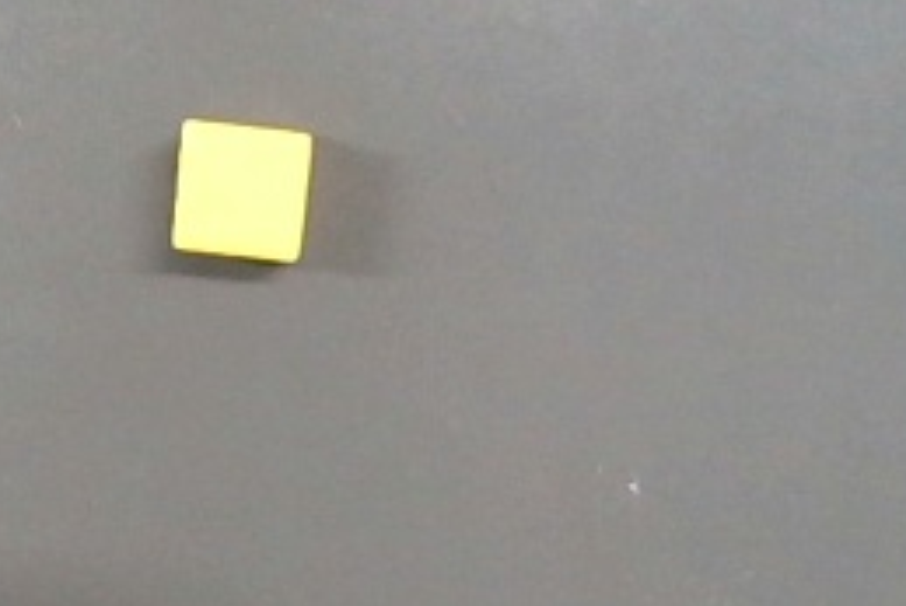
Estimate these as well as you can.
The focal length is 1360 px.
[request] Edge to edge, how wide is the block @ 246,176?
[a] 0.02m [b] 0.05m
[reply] b
